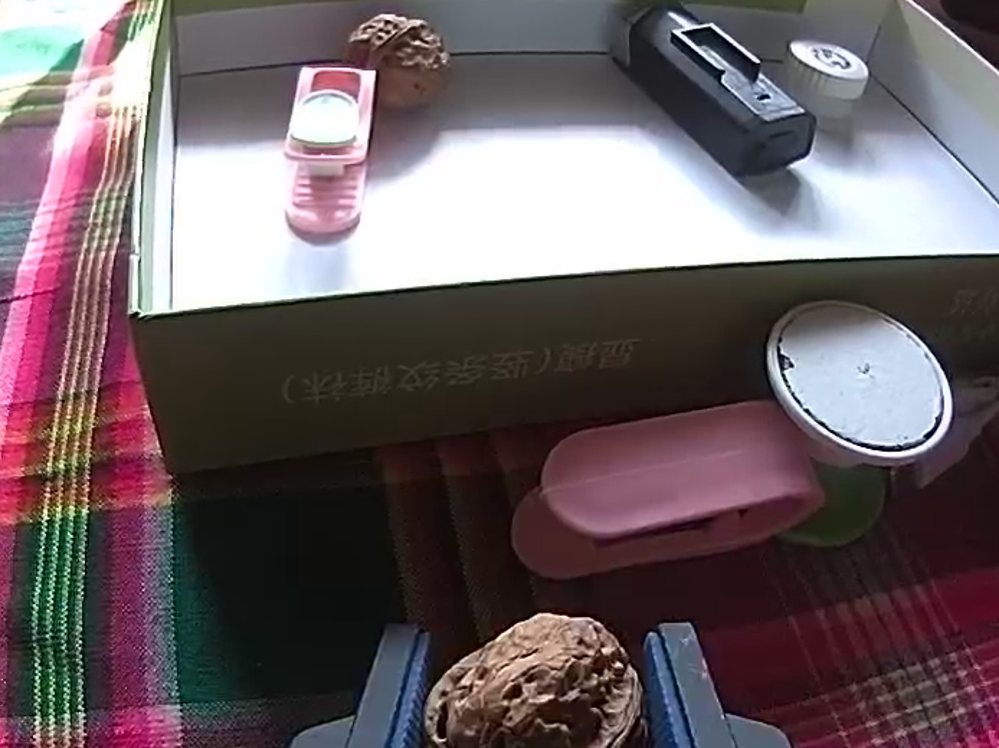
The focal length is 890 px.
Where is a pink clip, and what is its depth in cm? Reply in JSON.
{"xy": [700, 482], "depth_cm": 12.9}
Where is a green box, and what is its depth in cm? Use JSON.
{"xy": [589, 308], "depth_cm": 13.7}
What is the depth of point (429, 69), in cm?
20.7
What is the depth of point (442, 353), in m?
0.135
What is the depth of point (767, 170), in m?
0.227
